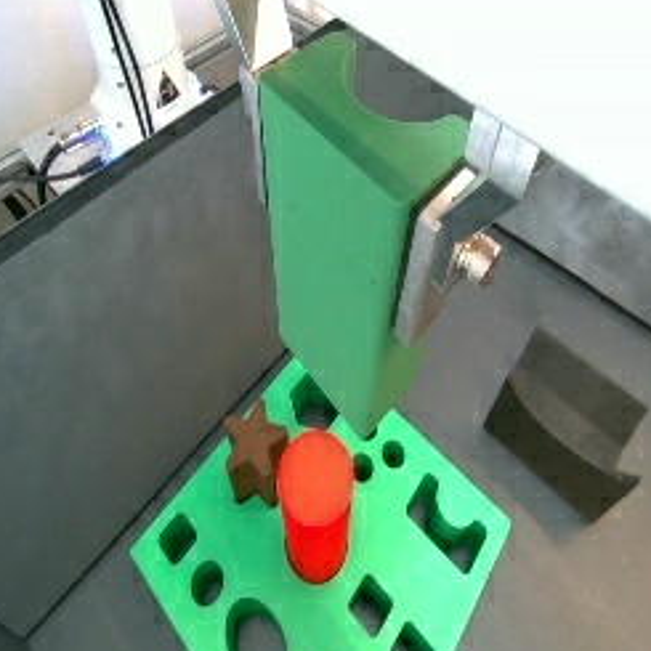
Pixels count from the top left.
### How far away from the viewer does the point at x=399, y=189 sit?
It's roughly 11.1 centimetres from the lens.

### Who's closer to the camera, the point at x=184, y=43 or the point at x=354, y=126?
The point at x=354, y=126 is closer.

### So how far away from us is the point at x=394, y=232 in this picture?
The point at x=394, y=232 sits about 11.5 centimetres away.

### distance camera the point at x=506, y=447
Roughly 44.0 centimetres from the viewpoint.

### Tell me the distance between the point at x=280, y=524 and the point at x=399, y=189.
About 29.1 centimetres apart.

